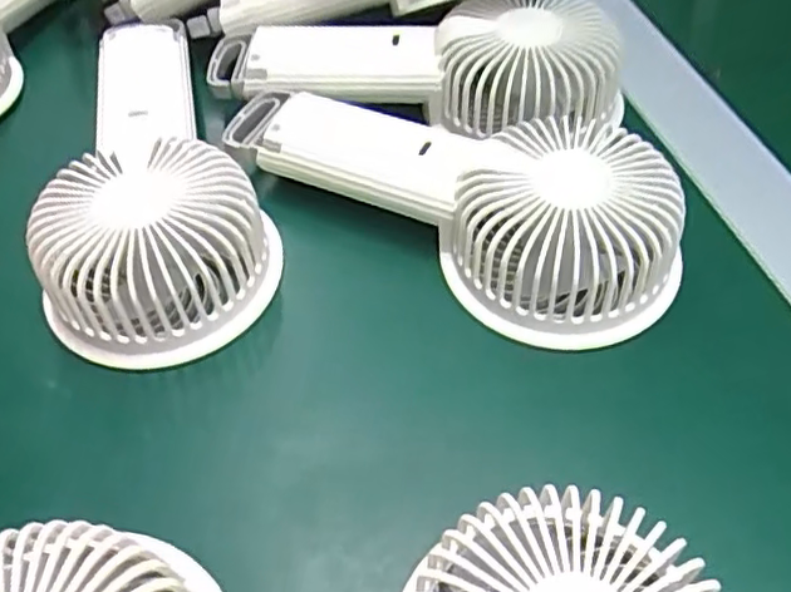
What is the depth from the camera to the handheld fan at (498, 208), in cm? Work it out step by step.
Opposite edges: (221, 141), (683, 188)
True span parallel to the image plane ≈ 17.9 cm
Apparent span = √((683 − 221)² + (188 − 141)²) = 464 px
Focal length ≈ 760 px
Distance = focal length × true span ÷ apparent span = 760 × 17.9 ÷ 464 = 29.3 cm
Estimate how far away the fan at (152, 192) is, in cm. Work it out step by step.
Opposite edges: (154, 25), (154, 369)
True span parallel to the image plane ≈ 13.5 cm
Apparent span = 369 − 25 = 344 px
Distance = focal length × true span ÷ apparent span = 760 × 13.5 ÷ 344 = 29.8 cm
